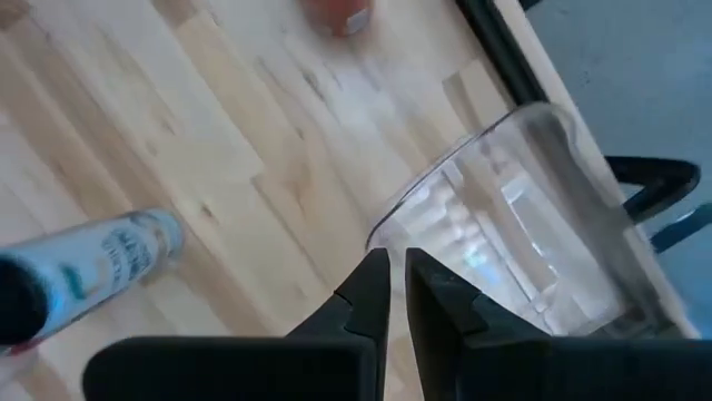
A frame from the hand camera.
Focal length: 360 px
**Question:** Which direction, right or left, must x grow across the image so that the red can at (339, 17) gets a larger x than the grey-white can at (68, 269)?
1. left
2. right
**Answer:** 2. right

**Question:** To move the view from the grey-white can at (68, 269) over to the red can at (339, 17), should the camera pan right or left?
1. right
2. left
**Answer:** 1. right

